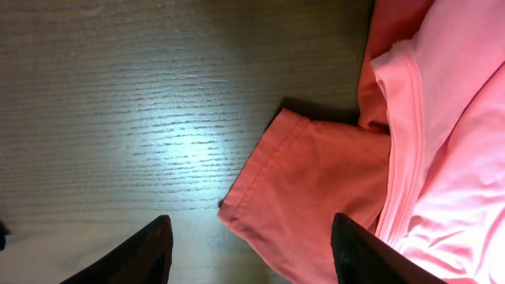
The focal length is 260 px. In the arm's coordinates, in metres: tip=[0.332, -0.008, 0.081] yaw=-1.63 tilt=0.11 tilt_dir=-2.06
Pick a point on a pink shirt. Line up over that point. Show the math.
Pink shirt: at (440, 69)
Spot straight below the gripper: (237, 131)
Gap right in the picture ≈ 0.121 m
Gap up in the picture ≈ 0.043 m
Picture right, in the arm's axes = (cos(yaw), sin(yaw)) = (cos(-1.63), sin(-1.63)) = (-0.059, -0.998)
Picture up, in the arm's axes = (-sin(yaw), cos(yaw)) = (0.998, -0.059)
Move = gap right × picture right + gap up × picture up = 0.121 × (-0.059, -0.998) + 0.043 × (0.998, -0.059) = (0.036, -0.123) m
Goal = tip + move = (0.332, -0.008) + (0.036, -0.123) = (0.368, -0.131) m
Distance to move = √(0.036² + (-0.123)²) = 0.128 m
Lined up to begin with (within 0.02 m)? 0.128 ≥ 0.02, so no
